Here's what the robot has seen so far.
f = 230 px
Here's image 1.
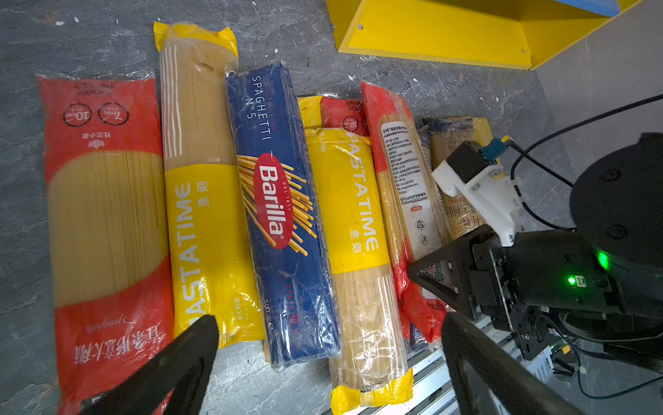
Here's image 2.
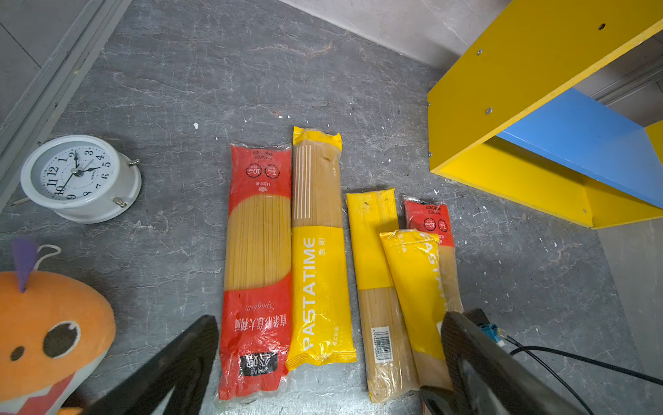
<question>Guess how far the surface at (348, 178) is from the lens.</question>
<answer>~408 mm</answer>
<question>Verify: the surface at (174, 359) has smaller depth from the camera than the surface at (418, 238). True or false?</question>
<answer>True</answer>
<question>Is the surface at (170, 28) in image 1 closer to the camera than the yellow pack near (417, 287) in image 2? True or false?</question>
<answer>True</answer>
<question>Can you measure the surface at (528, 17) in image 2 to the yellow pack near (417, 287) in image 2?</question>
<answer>~400 mm</answer>
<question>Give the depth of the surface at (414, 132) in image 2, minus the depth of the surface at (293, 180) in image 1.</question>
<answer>279 mm</answer>
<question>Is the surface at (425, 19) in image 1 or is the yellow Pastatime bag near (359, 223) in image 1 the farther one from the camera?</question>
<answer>The surface at (425, 19) in image 1</answer>
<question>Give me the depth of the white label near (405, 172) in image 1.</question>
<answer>~256 mm</answer>
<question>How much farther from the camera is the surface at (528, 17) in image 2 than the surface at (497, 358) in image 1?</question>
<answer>270 mm</answer>
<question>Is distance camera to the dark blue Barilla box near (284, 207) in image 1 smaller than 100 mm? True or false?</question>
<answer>False</answer>
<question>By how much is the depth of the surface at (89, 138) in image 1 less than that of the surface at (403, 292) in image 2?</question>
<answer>129 mm</answer>
